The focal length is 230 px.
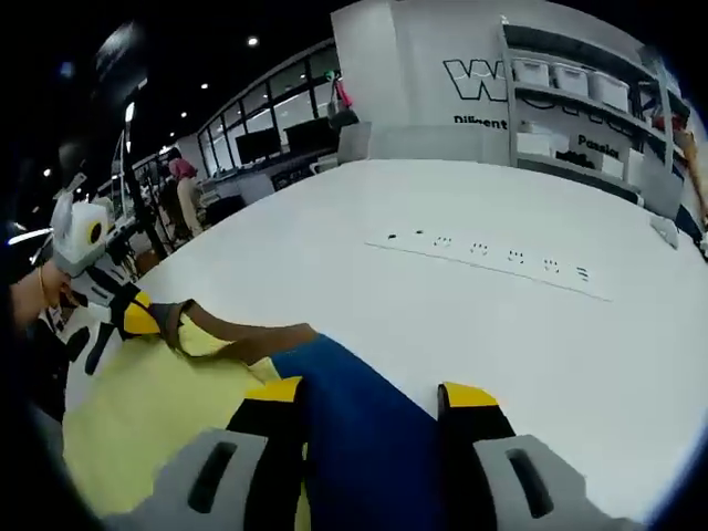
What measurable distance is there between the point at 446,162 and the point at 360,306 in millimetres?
692

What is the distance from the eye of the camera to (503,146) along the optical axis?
170.7cm

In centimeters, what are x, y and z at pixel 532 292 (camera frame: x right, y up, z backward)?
(14.5, -1.4, -16.8)

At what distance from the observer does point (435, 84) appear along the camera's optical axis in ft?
5.382

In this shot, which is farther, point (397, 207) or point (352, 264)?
point (397, 207)

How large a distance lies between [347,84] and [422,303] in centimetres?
262.2

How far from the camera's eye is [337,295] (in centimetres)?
20.5

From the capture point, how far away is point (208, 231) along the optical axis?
0.465 meters

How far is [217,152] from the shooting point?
4.410m

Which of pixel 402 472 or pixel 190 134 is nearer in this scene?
pixel 402 472

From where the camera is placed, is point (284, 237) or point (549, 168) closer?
point (284, 237)

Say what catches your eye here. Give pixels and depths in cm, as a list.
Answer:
- sleeve (365, 431): 9.9 cm
- power strip (487, 257): 22.0 cm

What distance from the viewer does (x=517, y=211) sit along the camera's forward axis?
305 mm

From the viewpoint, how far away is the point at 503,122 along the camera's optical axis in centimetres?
156.3

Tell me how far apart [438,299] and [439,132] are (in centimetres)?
82.3

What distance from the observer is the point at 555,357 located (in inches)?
4.52

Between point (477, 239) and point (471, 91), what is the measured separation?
2320 millimetres

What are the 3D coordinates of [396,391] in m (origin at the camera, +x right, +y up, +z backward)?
(0.016, -0.062, -0.117)
